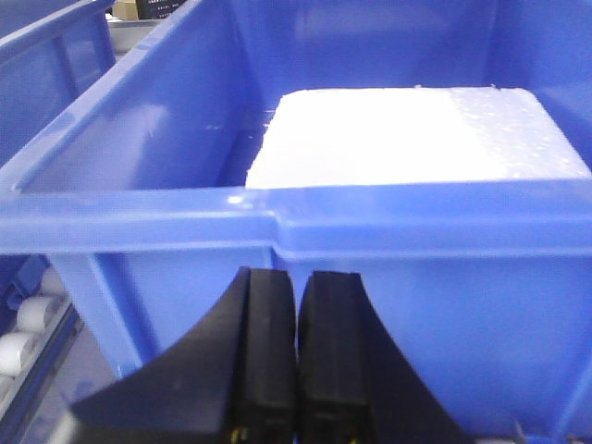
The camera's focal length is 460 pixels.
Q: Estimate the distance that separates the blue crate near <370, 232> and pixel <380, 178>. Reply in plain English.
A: About 18.8 cm, straight-line.
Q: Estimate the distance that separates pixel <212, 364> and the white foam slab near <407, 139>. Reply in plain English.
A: About 33.8 cm, straight-line.
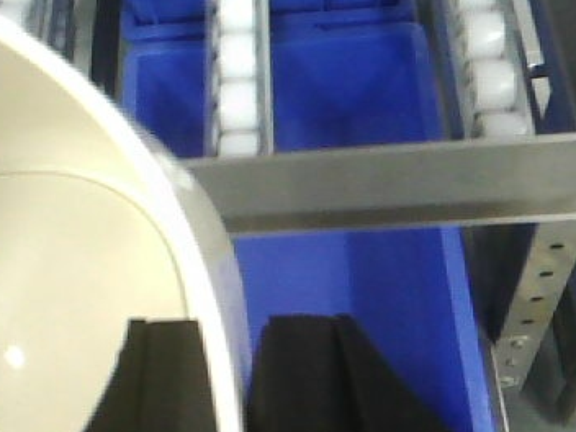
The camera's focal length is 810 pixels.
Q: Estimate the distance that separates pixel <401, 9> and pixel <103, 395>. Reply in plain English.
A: About 88.7 cm, straight-line.
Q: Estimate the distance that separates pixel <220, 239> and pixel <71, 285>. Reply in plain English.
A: About 6.6 cm, straight-line.
